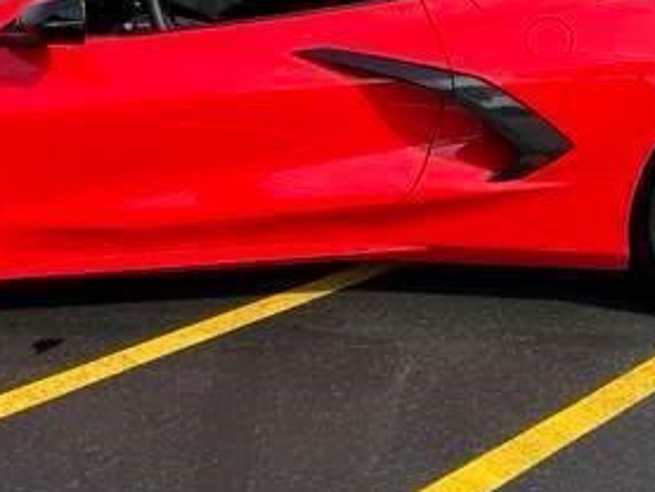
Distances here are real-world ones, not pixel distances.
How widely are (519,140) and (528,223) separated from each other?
286 millimetres

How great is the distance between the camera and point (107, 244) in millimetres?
3500

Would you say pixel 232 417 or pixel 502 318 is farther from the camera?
pixel 502 318

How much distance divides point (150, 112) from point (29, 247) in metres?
0.58

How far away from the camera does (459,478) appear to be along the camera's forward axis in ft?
9.56

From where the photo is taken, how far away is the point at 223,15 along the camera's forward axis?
11.6ft

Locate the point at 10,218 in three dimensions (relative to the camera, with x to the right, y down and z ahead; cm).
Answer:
(-96, -8, 342)

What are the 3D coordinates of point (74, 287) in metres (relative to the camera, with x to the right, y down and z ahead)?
(-0.88, 0.14, 3.93)

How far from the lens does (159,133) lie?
3.36 m

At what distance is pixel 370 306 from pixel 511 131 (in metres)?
0.79

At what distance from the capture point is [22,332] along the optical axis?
143 inches

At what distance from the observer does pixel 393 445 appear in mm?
3043

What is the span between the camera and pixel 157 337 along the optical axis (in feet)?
11.8

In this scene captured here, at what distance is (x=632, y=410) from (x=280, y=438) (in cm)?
100

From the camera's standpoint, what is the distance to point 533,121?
138 inches

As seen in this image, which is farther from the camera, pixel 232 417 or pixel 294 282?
pixel 294 282

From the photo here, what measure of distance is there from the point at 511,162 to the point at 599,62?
406 mm

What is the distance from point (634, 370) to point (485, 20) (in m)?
1.15

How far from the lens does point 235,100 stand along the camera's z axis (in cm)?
336

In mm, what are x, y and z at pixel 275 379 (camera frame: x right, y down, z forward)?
(-153, 385, 3352)

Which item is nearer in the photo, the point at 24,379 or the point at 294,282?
the point at 24,379
